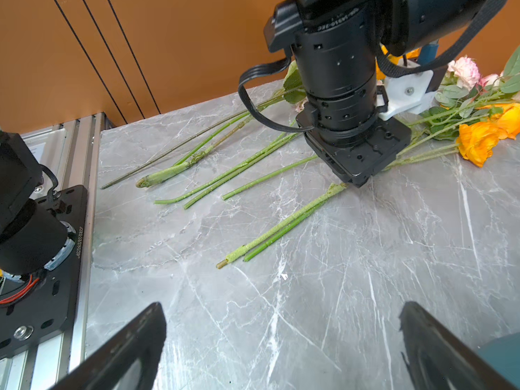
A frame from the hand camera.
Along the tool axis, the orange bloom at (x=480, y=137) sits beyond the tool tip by 255 millimetres.
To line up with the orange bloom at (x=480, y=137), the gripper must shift right.
